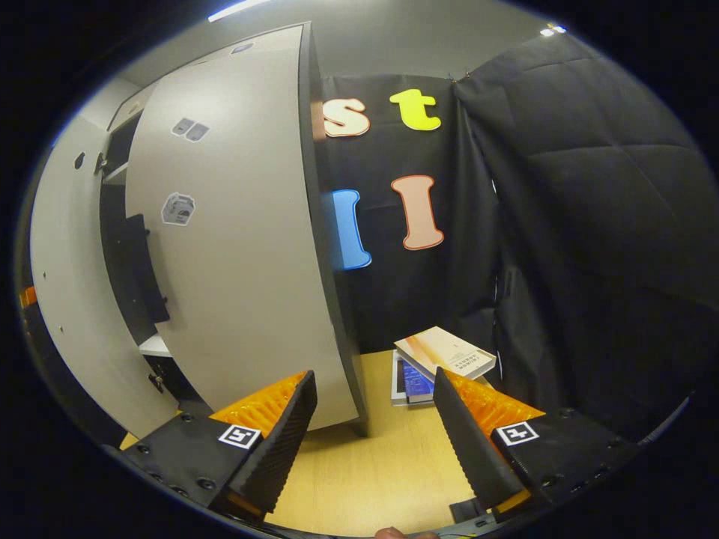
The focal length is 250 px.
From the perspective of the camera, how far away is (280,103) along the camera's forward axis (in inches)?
9.17

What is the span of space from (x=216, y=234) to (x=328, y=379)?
290 millimetres

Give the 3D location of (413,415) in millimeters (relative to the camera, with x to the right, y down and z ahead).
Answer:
(127, 411, 479)

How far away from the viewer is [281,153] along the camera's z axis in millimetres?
254

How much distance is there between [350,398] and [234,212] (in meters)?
0.377

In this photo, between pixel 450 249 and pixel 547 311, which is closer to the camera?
pixel 547 311

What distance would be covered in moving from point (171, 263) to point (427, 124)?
99.1 centimetres

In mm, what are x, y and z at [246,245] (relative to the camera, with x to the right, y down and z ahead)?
(-138, -34, 267)

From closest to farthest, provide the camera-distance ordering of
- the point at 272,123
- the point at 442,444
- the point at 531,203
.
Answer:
the point at 272,123 < the point at 442,444 < the point at 531,203

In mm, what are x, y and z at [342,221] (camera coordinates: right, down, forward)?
(-53, -170, 725)

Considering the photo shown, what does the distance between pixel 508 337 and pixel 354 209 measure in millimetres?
794

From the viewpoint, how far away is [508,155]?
604 millimetres

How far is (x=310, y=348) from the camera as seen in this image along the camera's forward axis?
0.318 m

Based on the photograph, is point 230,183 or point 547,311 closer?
point 230,183

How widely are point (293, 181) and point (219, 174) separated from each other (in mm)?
99

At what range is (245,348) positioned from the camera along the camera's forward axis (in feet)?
0.957

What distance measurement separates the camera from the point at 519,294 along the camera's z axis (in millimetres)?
743

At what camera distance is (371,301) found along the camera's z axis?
0.849 meters

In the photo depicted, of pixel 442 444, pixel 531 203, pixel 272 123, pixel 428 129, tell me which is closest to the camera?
pixel 272 123

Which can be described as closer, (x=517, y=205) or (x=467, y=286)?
(x=517, y=205)

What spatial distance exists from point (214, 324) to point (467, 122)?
3.730ft

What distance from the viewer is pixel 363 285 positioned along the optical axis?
83.2 cm

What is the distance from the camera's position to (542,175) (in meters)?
0.481
